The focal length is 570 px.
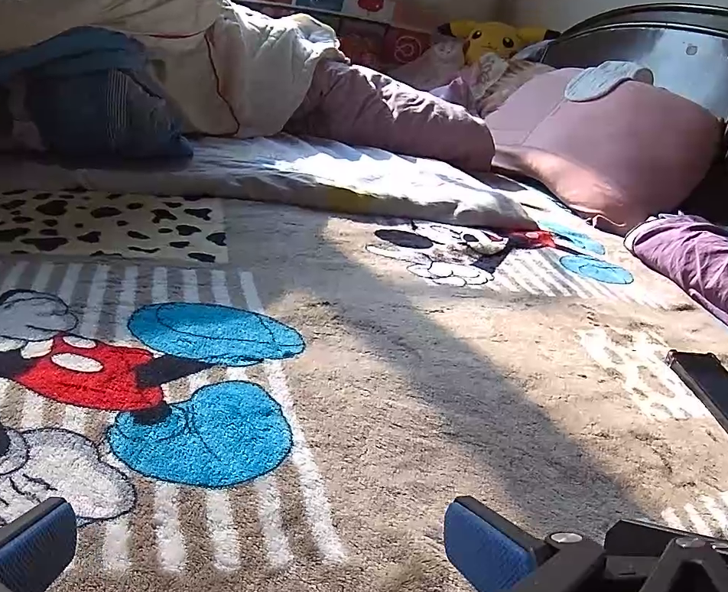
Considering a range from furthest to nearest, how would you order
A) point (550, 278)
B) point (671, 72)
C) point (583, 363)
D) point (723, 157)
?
point (671, 72)
point (723, 157)
point (550, 278)
point (583, 363)

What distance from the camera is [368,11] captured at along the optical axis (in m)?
1.84

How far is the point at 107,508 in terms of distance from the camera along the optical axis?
0.745 ft

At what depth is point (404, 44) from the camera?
6.354 feet

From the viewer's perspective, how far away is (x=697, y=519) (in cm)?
30.3

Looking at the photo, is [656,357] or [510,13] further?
[510,13]

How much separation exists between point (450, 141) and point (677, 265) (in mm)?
518

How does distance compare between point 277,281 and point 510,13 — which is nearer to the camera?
point 277,281

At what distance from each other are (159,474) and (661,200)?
0.95 m

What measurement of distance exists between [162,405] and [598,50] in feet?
5.15

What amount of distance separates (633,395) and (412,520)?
247 millimetres

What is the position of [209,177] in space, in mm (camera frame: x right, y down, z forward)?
(-178, -144, 653)

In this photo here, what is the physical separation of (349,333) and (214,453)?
0.534ft

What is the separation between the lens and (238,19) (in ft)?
3.50

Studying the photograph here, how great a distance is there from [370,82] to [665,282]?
70.0 cm

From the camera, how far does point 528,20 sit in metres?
1.85

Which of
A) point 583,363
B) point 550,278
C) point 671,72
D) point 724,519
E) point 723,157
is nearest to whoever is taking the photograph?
point 724,519

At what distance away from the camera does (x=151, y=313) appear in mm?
384

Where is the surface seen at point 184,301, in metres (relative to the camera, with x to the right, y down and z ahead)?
(-0.132, 0.003, 0.409)

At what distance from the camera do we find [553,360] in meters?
0.44

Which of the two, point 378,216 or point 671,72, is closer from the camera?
point 378,216

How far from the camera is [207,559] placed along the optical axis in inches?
8.57

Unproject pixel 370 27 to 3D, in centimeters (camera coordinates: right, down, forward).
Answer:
(5.6, -94.6, 186.4)
